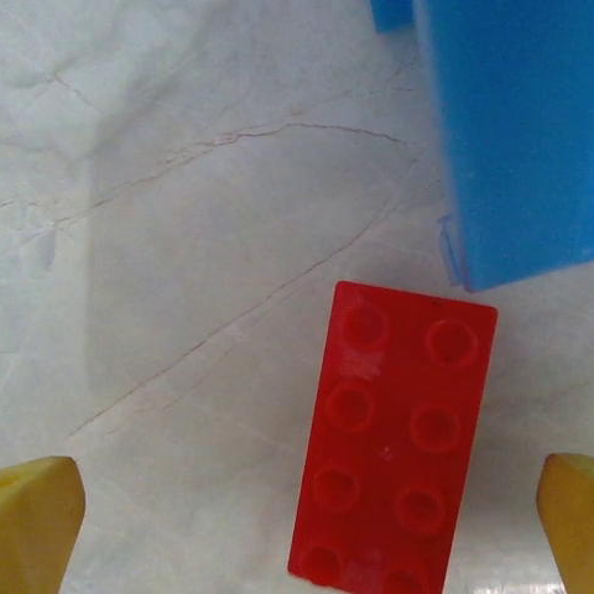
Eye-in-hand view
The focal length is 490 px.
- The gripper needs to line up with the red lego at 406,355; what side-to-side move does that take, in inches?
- Right 0.7 in.
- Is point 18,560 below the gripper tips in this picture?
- Yes.
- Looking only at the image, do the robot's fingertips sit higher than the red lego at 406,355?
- No.
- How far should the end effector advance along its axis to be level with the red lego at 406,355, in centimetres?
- About 1.0 cm.
